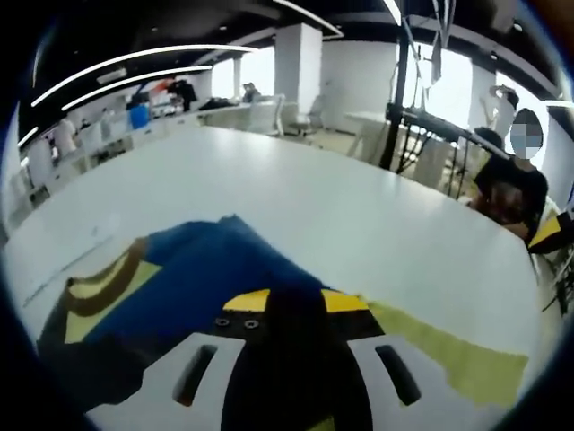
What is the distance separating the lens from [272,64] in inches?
148.23

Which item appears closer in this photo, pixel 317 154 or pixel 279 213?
pixel 279 213

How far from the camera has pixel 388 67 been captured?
289.6 centimetres

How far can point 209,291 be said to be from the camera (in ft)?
0.395

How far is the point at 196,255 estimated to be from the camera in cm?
14.6

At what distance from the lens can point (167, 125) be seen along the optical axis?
1518 mm

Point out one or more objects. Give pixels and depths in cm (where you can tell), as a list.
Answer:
- seated person [511,193]
- broad white desk [359,215]: 21.8 cm

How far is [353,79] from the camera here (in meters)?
3.479

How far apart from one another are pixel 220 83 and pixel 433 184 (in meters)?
6.110

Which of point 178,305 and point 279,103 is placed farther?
point 279,103

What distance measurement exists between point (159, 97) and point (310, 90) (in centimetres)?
412.6

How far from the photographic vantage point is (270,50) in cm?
360.1

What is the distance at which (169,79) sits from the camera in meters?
3.776

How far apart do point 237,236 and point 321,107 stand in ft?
11.146

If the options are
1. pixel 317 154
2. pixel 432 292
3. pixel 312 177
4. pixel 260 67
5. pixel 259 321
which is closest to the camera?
pixel 259 321

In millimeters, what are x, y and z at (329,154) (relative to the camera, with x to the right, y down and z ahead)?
(79, -127, 409)

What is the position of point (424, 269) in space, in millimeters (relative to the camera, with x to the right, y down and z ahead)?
(126, 56, 147)

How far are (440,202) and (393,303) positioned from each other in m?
0.242
